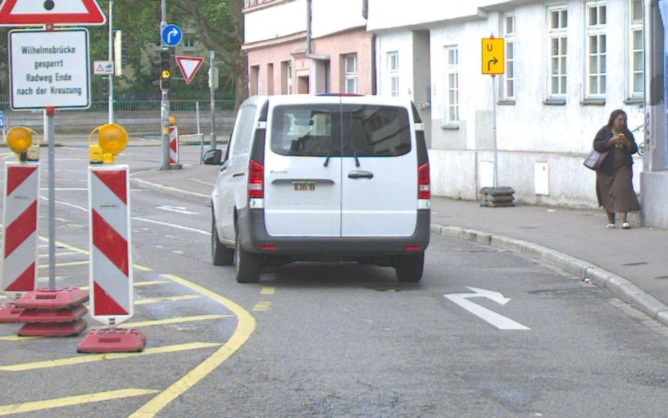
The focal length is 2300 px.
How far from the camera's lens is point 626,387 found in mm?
14444

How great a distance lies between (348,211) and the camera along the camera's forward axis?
2170 centimetres

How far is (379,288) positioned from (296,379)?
8.43 meters

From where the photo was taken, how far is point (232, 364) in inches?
598

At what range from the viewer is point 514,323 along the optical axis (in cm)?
1873

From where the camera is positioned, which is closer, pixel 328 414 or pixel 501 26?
pixel 328 414

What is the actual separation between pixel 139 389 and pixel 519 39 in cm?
2902

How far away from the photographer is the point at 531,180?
41.0 meters

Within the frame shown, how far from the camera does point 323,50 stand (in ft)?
187

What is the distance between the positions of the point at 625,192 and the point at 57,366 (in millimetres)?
17232

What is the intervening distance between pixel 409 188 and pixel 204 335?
4.70 metres

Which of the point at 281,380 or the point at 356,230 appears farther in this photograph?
the point at 356,230

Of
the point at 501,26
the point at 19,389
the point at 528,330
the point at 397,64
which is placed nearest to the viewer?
the point at 19,389

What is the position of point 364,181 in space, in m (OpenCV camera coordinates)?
(0.28, -0.26, 21.69)

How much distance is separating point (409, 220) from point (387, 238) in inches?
10.7

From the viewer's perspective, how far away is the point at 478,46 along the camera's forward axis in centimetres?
4461

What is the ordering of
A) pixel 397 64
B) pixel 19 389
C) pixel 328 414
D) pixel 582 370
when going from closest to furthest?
pixel 328 414 → pixel 19 389 → pixel 582 370 → pixel 397 64

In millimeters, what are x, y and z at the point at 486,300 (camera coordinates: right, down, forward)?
(1383, 828, 20820)

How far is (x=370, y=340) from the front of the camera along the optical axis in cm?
1705

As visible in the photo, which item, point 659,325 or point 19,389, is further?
point 659,325

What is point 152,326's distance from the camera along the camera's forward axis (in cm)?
1813

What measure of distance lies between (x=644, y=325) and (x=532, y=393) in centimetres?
495

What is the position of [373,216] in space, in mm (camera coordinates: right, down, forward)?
(374, 67, 21718)
